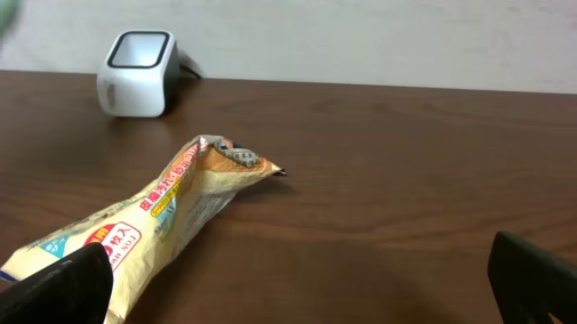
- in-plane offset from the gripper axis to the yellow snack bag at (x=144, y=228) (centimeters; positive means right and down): (-9.4, 7.9)
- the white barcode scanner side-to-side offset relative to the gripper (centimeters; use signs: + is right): -19.9
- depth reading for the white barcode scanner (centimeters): 47.4
